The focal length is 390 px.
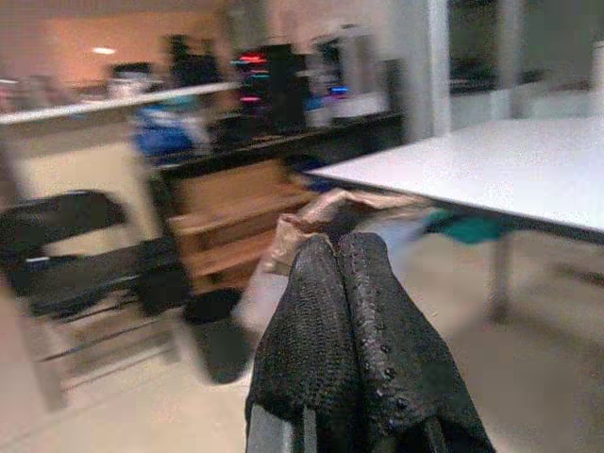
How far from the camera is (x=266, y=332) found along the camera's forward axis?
2.85 inches

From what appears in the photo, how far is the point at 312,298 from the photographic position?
7.0 cm

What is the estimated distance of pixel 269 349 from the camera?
6.6cm

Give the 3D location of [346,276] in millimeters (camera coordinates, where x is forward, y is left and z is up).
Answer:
(78, -9, -10)

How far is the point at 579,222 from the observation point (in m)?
0.488

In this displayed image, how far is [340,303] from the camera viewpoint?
7.0 centimetres

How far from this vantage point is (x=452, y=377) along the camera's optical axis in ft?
0.200

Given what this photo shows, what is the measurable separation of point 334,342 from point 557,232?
21.64 inches

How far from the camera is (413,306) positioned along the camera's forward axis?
2.85 inches

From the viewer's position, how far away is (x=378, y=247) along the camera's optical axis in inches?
3.56

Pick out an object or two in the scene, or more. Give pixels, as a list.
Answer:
- small dark bin [219,330]

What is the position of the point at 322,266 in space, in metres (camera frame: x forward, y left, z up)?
(0.080, -0.004, -0.008)
